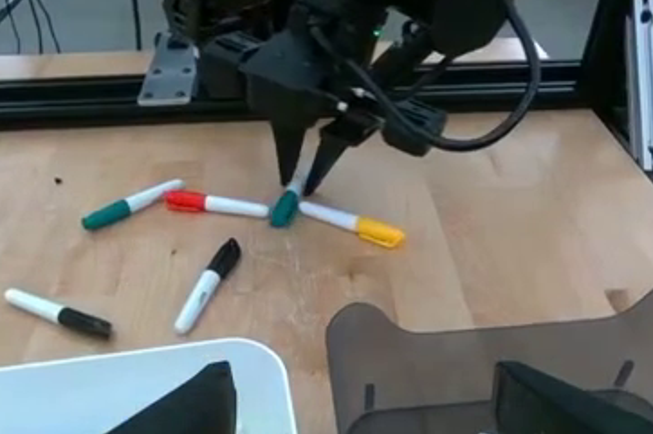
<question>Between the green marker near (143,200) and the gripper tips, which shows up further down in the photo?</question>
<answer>In the photo, the gripper tips appear further down.</answer>
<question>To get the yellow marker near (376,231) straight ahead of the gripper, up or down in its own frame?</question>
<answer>You'd move down.</answer>
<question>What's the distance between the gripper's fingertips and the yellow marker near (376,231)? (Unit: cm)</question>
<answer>It's 32.4 centimetres.</answer>
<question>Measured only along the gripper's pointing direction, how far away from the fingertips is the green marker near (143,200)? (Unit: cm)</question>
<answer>36.1 centimetres or so.</answer>
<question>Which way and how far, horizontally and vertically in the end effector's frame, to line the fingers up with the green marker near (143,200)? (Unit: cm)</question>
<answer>The gripper should go 14.1 centimetres to the left and 4.3 centimetres down.</answer>
